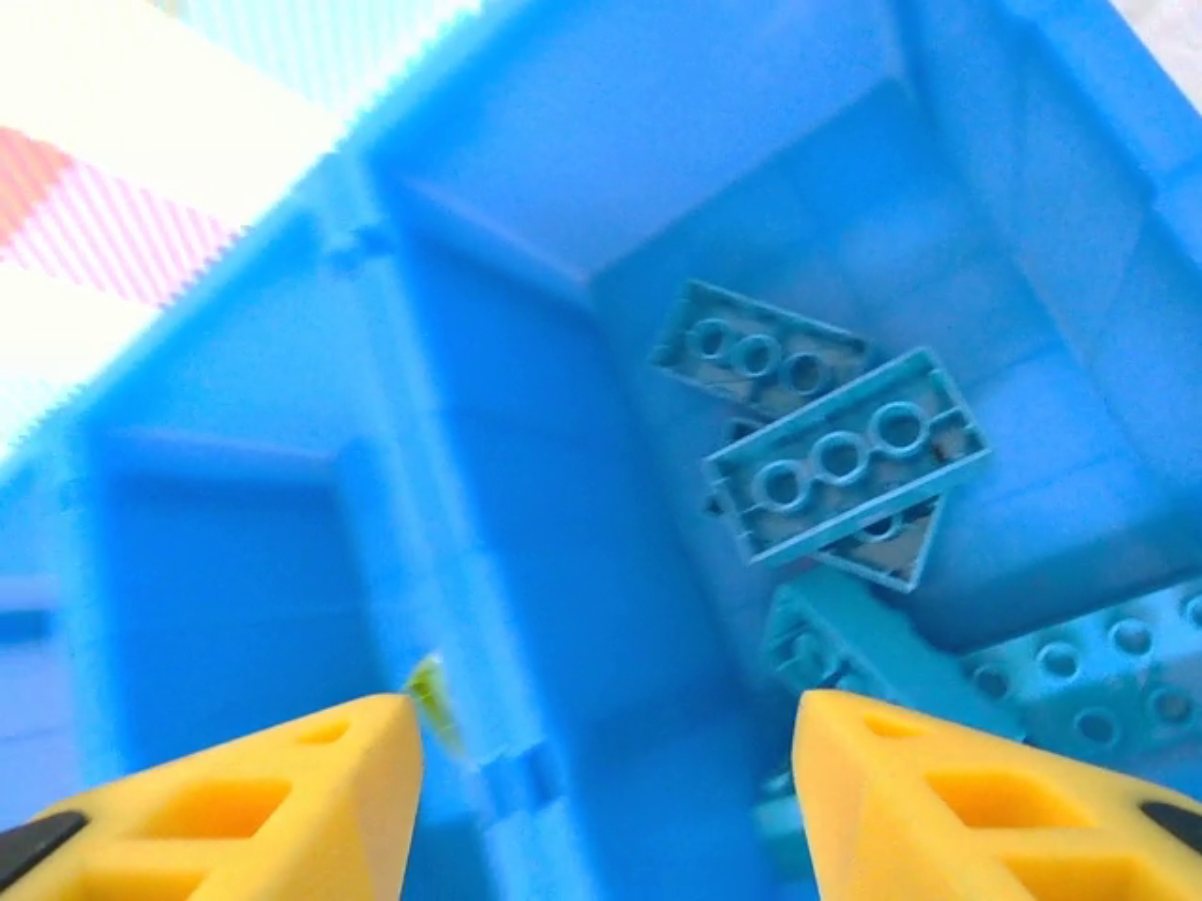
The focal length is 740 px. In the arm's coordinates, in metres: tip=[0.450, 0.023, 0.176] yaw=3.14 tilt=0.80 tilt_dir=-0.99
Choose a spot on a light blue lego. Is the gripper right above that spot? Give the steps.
Light blue lego: pixel (887, 442)
Going straight down, the gripper lands at: (827, 656)
Offset right in the image ≈ 0.021 m
Offset up in the image ≈ 0.053 m
Image right, in the arm's axes = (cos(yaw), sin(yaw)) = (cos(3.14), sin(3.14)) = (-1.000, 0.002)
Image up, in the arm's axes = (-sin(yaw), cos(yaw)) = (-0.002, -1.000)
Move = offset right × image right + offset up × image up = 0.021 × (-1.000, 0.002) + 0.053 × (-0.002, -1.000) = (-0.021, -0.053) m
New position = tip + move = (0.450, 0.023) + (-0.021, -0.053) = (0.429, -0.030) m
Length of the move = √((-0.021)² + (-0.053)²) = 0.057 m
Lined up (within 0.02 m)? 0.057 ≥ 0.02, so no
